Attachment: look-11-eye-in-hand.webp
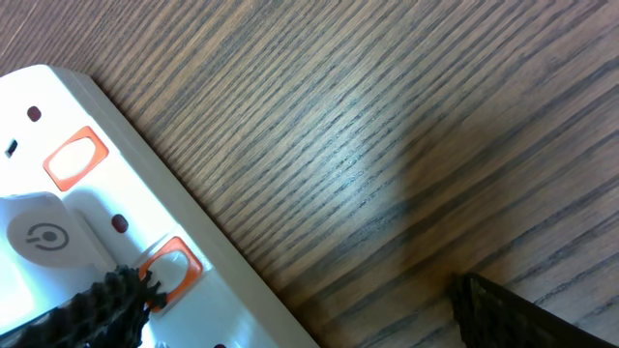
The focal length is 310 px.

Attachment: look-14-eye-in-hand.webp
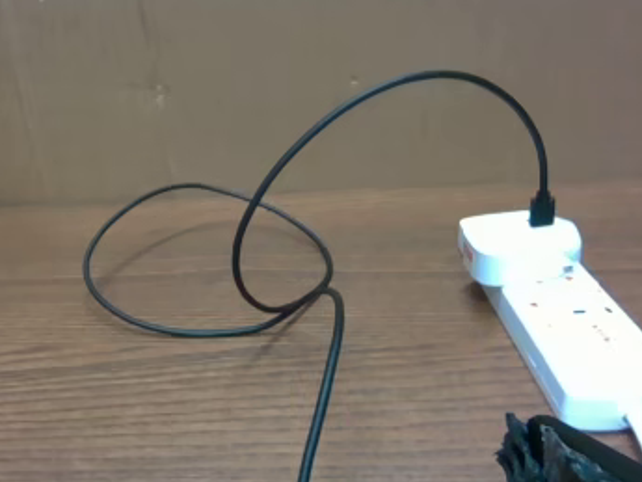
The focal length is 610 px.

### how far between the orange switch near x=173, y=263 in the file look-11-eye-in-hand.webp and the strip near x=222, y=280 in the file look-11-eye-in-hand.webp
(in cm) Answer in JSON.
{"result_cm": 1.8}

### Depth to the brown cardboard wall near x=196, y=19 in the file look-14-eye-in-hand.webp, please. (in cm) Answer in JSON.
{"result_cm": 54.9}

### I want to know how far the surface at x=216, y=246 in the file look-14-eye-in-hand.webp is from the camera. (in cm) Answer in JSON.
{"result_cm": 53.4}

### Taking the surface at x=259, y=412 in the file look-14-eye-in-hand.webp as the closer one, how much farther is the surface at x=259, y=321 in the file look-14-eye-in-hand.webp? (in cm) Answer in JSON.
{"result_cm": 8.0}

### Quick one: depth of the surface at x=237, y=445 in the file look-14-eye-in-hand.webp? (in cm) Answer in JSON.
{"result_cm": 33.1}

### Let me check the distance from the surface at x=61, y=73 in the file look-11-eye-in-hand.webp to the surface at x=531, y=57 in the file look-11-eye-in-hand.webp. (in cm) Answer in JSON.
{"result_cm": 16.8}

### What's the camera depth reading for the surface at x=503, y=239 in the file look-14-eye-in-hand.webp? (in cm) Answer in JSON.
{"result_cm": 42.1}

